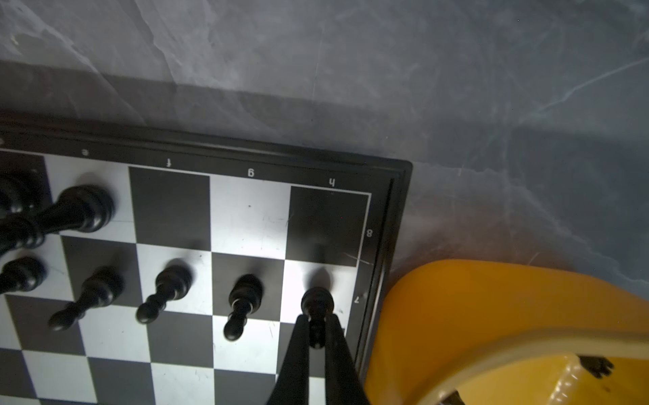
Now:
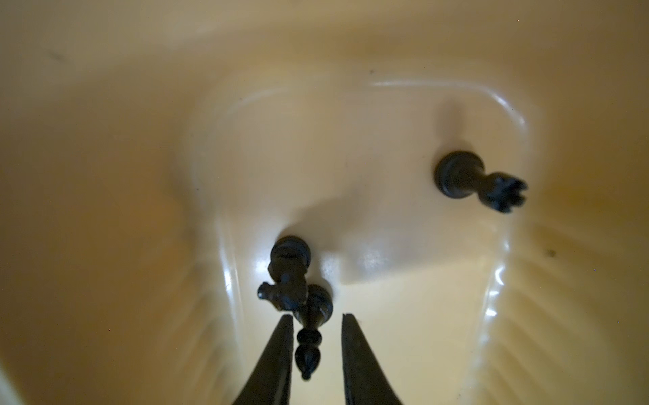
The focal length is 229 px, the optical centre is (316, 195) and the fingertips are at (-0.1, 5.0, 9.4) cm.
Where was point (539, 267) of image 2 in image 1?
[598, 395]
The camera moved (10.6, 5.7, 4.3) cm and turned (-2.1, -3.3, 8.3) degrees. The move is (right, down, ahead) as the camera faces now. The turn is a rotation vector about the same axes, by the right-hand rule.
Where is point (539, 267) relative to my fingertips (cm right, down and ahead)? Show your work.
Same point in image 1: (598, 395)
Lens distortion: small
With the camera's turn undone = (598, 395) rotated by (2.1, 3.3, -8.3) degrees = (652, 351)
Parallax in x = 652 - 539 = 113 px
Pixels from centre = 652 - 316 = 336 px
Depth = (focal length * move right - pixels from centre * move ahead) / parallax = (229 * 10.6 - 336 * 4.3) / 113 = (2427.4 - 1444.8) / 113 = 982.6 / 113 = 8.7 cm
Right of the camera: about 8.5 cm
Down from the camera: about 2.6 cm
From the fingertips = (right, down, depth) - fingertips = (8.5, 2.6, 8.7) - (-0.1, 5.0, 9.4) = (8.6, -2.4, -0.7) cm
Between the fingers? no
